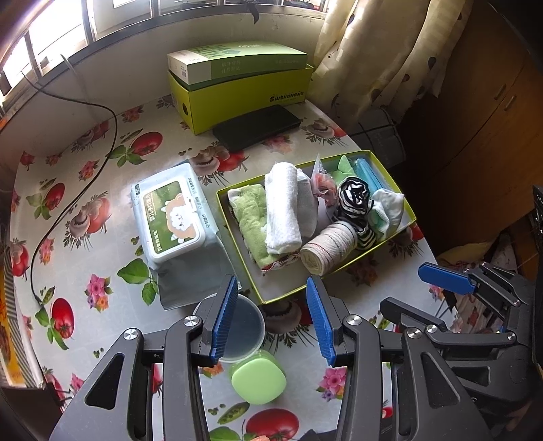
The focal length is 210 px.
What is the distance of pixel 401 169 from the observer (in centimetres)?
85.9

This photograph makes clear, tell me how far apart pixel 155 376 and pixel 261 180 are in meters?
0.304

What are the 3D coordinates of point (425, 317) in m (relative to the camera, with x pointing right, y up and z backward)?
(0.097, -0.056, -0.096)

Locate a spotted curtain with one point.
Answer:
[390,51]

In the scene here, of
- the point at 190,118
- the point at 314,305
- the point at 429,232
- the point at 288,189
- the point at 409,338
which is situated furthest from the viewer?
the point at 429,232

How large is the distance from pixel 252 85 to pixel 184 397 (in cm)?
41.4

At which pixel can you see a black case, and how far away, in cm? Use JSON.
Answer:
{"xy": [258, 127], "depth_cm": 35.8}

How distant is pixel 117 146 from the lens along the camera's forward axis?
322mm

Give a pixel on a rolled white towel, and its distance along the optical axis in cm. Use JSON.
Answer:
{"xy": [282, 207], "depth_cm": 21.7}

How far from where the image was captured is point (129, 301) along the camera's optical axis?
221 mm

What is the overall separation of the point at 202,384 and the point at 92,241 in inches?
10.48

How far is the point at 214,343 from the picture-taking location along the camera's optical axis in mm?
72

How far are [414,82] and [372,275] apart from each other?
786 millimetres

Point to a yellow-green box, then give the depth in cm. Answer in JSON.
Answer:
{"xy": [244, 95], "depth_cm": 33.0}

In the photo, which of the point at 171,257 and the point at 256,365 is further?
the point at 171,257

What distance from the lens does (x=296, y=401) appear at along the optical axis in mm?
197

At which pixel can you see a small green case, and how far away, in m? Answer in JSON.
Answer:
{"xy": [258, 380], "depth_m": 0.158}

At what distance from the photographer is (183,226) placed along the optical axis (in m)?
0.203

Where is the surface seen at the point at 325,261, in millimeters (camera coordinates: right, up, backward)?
(61, -37, -223)

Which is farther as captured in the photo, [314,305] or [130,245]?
[130,245]

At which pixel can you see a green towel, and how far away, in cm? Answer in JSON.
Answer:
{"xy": [249, 217], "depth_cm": 24.3}

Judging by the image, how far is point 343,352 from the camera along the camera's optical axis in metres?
0.066

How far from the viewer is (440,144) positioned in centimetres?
63.5
